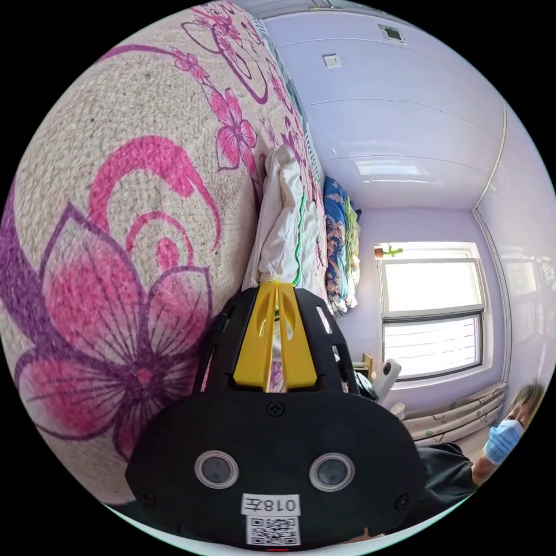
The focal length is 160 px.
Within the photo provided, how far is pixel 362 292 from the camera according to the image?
1454 mm

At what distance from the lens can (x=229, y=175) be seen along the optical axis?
128mm

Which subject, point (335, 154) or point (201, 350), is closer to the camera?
point (201, 350)

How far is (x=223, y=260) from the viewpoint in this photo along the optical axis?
0.12 meters

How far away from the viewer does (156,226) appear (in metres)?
0.06

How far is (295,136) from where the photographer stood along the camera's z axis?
0.39 m

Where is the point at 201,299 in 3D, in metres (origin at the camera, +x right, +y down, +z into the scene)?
(-0.047, 0.010, 0.091)

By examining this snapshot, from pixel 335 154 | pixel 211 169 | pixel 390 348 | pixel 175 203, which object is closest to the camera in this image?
pixel 175 203

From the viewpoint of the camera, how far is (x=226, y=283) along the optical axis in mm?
118

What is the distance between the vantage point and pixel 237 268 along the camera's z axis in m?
0.14

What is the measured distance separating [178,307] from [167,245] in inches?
1.27

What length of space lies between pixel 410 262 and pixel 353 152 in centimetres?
124.6

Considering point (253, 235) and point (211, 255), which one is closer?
point (211, 255)

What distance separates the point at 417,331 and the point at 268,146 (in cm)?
202.0

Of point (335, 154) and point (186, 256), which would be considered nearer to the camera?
point (186, 256)

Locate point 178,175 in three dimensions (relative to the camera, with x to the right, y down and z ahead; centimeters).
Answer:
(-6.1, -6.4, 7.4)

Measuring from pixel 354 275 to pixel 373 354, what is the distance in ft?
2.51

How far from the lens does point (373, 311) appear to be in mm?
1368

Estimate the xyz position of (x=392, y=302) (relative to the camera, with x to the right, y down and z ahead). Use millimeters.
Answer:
(1133, 197, 1389)

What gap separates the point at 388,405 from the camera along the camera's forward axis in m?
1.00

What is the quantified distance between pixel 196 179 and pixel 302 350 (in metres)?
0.12

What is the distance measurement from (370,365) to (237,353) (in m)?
1.18

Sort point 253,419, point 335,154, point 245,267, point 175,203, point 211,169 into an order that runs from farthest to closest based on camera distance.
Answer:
point 335,154 > point 245,267 > point 211,169 > point 175,203 > point 253,419
